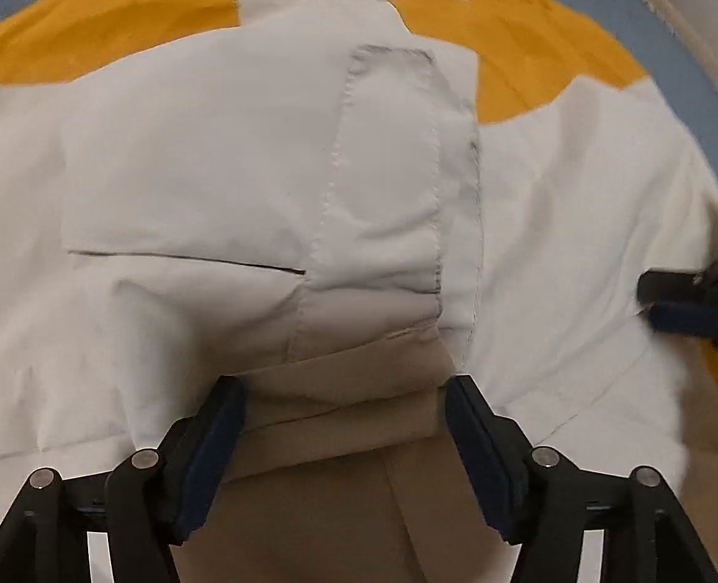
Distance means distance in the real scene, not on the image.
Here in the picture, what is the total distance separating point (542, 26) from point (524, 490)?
31.9cm

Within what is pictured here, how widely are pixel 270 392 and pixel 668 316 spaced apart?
195 mm

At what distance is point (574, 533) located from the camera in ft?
0.165

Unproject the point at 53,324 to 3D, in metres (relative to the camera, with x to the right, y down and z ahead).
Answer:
(-0.105, 0.012, 0.102)

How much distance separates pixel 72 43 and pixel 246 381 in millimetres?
184

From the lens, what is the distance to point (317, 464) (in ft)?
0.358

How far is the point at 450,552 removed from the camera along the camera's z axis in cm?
10.6

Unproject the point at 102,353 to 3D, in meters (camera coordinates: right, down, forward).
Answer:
(-0.083, 0.021, 0.104)

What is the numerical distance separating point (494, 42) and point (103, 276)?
0.216 m

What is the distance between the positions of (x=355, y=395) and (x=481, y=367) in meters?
0.048

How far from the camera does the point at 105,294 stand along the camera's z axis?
0.097 metres

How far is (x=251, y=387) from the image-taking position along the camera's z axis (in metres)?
0.106

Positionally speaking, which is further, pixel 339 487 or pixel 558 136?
pixel 558 136

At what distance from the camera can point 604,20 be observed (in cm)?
30.0

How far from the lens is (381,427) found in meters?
0.113

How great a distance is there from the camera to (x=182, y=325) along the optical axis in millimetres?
100

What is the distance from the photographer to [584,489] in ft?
0.207

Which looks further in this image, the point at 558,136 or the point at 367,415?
the point at 558,136

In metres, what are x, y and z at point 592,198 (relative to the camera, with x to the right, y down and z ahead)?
(0.125, -0.048, 0.172)

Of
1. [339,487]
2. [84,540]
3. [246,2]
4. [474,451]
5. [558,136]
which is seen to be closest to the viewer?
[84,540]

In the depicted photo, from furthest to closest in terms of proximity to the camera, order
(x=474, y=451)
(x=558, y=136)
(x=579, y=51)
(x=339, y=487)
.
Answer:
(x=579, y=51) → (x=558, y=136) → (x=339, y=487) → (x=474, y=451)

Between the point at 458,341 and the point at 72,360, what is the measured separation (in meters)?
0.133

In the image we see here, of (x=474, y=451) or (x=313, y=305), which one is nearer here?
(x=474, y=451)
